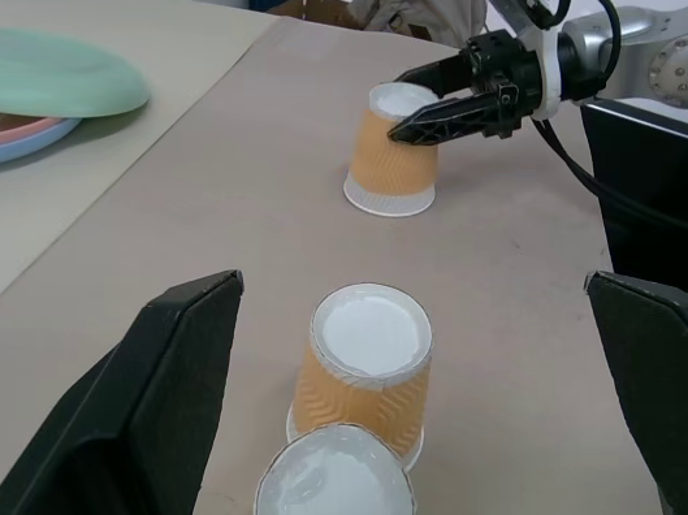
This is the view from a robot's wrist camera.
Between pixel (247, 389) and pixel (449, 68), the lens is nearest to pixel (247, 389).
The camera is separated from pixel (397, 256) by 0.366m.
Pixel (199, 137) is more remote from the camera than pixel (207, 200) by 0.065m.
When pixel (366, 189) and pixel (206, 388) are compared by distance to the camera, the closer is pixel (206, 388).
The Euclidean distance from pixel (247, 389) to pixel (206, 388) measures 0.202m.
